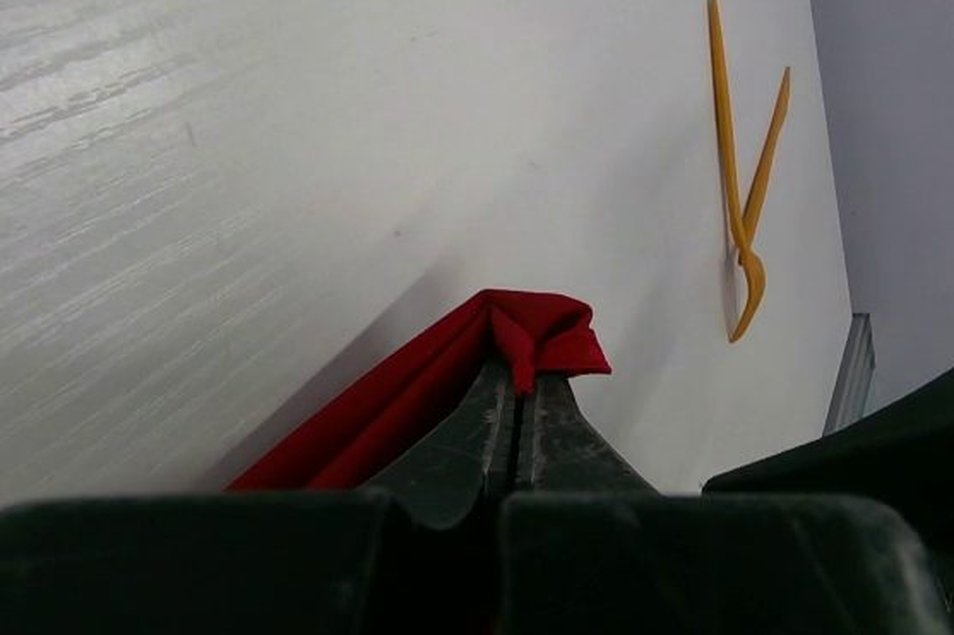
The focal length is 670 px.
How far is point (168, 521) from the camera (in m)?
0.033
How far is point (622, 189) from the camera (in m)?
0.256
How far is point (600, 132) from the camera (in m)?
0.242
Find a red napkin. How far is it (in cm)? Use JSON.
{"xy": [382, 415], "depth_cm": 13.5}
